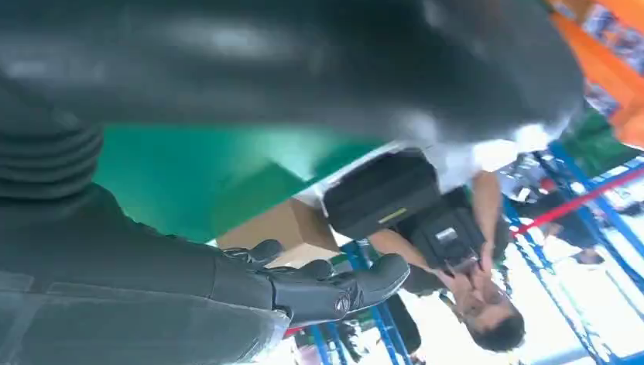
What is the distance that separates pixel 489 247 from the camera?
103.4 centimetres

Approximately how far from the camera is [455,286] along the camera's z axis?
1.073 metres

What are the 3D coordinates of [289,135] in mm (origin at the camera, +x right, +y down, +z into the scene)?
(-54, -78, 551)

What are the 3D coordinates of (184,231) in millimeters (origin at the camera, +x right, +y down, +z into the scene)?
(-293, 104, 709)

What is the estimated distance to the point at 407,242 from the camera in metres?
1.097

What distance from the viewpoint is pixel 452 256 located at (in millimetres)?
1029

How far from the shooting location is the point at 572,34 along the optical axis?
0.479 meters

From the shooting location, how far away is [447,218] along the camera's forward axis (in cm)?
103.5

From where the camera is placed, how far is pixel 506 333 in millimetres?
1043

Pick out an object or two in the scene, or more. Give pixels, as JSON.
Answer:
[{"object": "black zip case", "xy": [380, 194]}]

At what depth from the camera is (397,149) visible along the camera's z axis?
74.0cm
